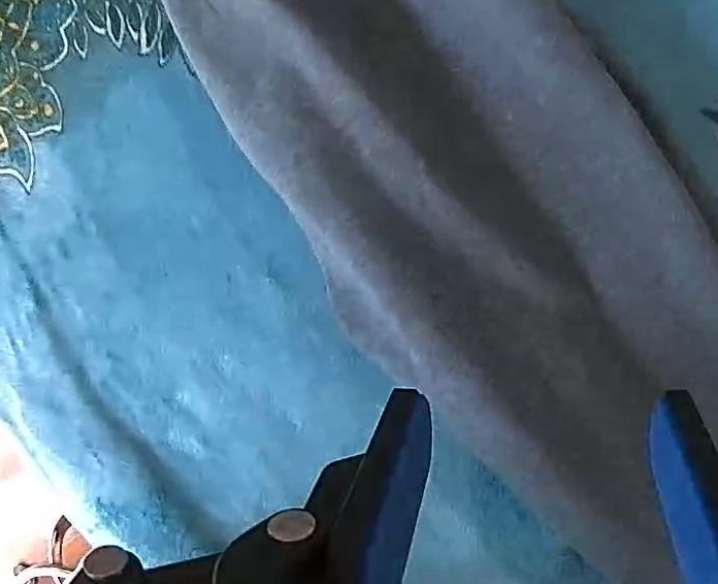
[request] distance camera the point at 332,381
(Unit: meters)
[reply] About 0.331 m from the camera.
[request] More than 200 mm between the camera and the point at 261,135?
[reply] Yes.
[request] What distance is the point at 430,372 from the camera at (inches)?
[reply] The depth is 12.0 in.
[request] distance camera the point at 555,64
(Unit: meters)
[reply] It's roughly 0.276 m from the lens.
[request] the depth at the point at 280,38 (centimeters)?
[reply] About 28.3 cm.
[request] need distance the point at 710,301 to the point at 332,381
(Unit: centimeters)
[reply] Close to 20.0 cm.
